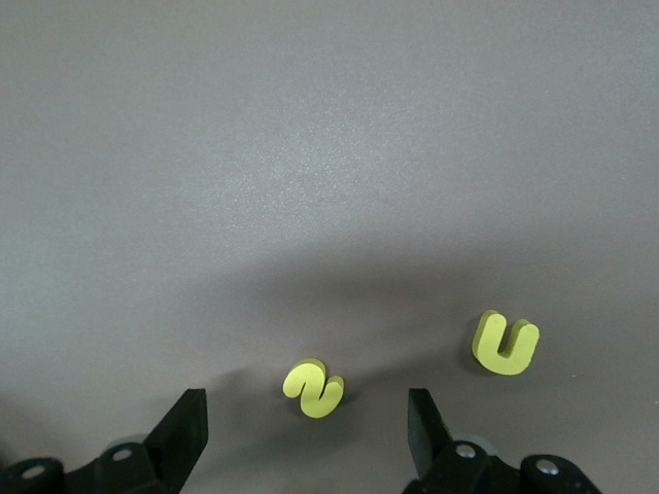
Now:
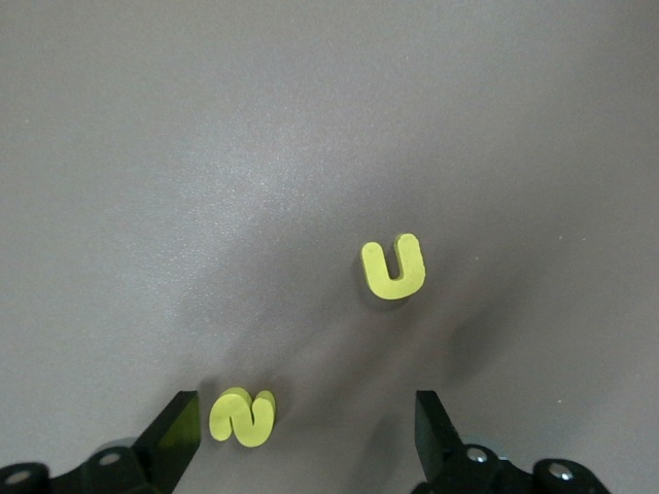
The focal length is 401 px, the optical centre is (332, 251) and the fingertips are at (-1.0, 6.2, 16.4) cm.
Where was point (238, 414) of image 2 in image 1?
[312, 384]
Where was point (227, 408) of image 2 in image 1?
[305, 373]
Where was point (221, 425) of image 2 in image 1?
[295, 386]
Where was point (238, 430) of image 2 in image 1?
[304, 398]
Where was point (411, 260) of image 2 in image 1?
[523, 348]
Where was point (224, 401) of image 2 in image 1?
[305, 368]
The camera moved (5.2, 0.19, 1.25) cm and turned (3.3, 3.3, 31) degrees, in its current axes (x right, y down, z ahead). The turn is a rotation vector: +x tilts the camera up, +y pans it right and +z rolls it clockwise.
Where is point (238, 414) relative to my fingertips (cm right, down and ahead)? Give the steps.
Match in image 1: (312, 384)
Lens distortion: small
With the camera's turn undone = (312, 384) rotated by (-3.3, -3.3, -31) degrees = (368, 406)
Shift in x = 368 − 238 = 130 px
Pixels from centre = 368 − 332 = 36 px
Depth = (focal length × move right − pixels from centre × move ahead) / shift = (401 × 5.2 − 36 × 1.25) / 130 = (2085.2 − 45) / 130 = 2040.2 / 130 = 15.7 cm
Right of the camera = (x − centre x) × depth / focal length = (238 − 332) × 15.7 / 401 = -3.7 cm
Down from the camera = (y − centre y) × depth / focal length = (414 − 251) × 15.7 / 401 = 6.4 cm
From the fingertips = (right, down, depth) − fingertips = (-3.7, 6.4, 15.7) − (-1.0, 6.2, 16.4) = (-2.7, 0.2, -0.7) cm
Between the fingers? maybe
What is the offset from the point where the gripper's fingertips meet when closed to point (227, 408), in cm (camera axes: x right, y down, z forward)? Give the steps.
Match in image 1: (305, 373)
Lens distortion: small
With the camera's turn undone = (305, 373) rotated by (-3.3, -3.3, -31) degrees = (356, 400)
Shift in x = 356 − 227 = 129 px
Pixels from centre = 356 − 332 = 24 px
Depth = (focal length × move right − pixels from centre × move ahead) / shift = (401 × 5.2 − 24 × 1.25) / 129 = (2085.2 − 30) / 129 = 2055.2 / 129 = 15.9 cm
Right of the camera = (x − centre x) × depth / focal length = (227 − 332) × 15.9 / 401 = -4.2 cm
Down from the camera = (y − centre y) × depth / focal length = (408 − 251) × 15.9 / 401 = 6.2 cm
From the fingertips = (right, down, depth) − fingertips = (-4.2, 6.2, 15.9) − (-1.0, 6.2, 16.4) = (-3.2, 0.0, -0.5) cm
Between the fingers? maybe
